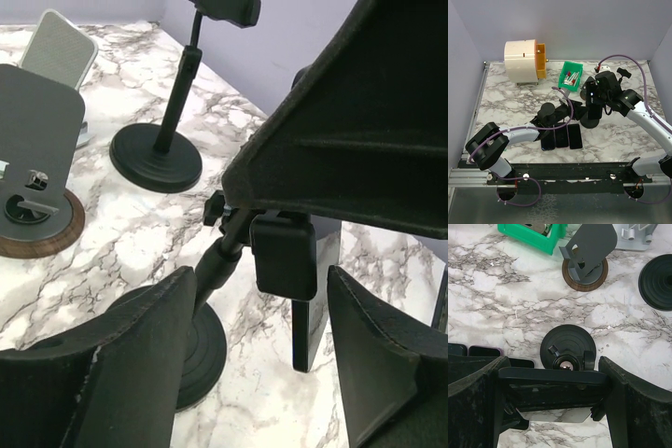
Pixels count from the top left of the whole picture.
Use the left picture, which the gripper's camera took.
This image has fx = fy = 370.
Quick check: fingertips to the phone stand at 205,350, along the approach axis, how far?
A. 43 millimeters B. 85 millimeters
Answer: A
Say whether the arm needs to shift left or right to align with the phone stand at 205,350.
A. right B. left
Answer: B
